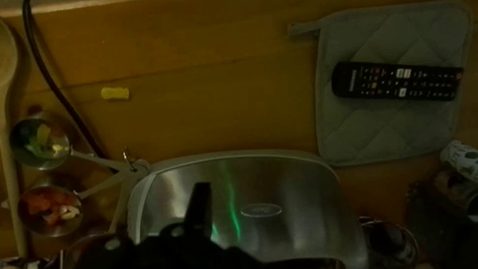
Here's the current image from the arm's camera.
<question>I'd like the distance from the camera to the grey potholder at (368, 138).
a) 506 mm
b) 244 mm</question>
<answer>a</answer>
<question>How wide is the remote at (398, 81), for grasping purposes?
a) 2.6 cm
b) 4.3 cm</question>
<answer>b</answer>
